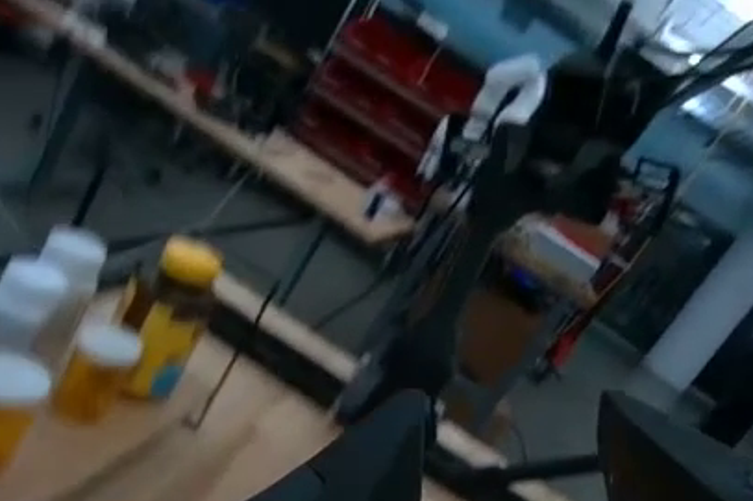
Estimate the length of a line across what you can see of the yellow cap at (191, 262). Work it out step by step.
Physical size ~ 4.9 cm
Edges: (163, 251), (219, 273)
Size in the image = sqrt((219 - 163)**2 + (273 - 251)**2) = 60 px
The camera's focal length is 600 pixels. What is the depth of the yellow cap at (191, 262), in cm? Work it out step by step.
Depth = focal length * physical size / size in the image = 600 * 4.9 / 60 = 49.0 cm
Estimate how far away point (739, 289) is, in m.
5.206
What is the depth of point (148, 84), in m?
2.160
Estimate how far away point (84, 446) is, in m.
0.447
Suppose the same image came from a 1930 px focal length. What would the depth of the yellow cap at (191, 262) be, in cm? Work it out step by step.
Depth = focal length * physical size / size in the image = 1930 * 4.9 / 60 = 157.6 cm
